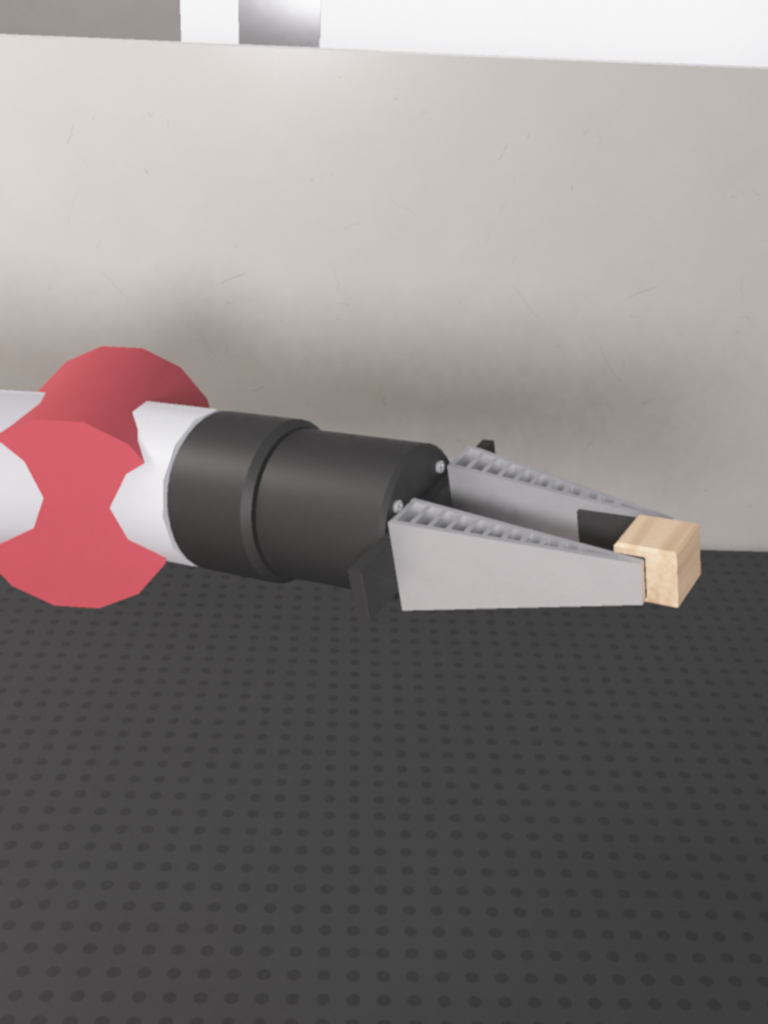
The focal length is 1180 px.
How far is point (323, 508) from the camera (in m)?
0.454
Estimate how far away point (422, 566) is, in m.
0.436
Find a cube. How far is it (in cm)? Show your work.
Location: (664, 556)
Endpoints: (650, 602), (663, 518)
Size in the image = sqrt((663 - 650)^2 + (602 - 518)^2) = 85 px
Actual size ≈ 3.0 cm
Distance from the camera = focal length * actual size / size in the image = 1180 * 3.0 / 85 = 41.6 cm
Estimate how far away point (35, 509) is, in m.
0.510
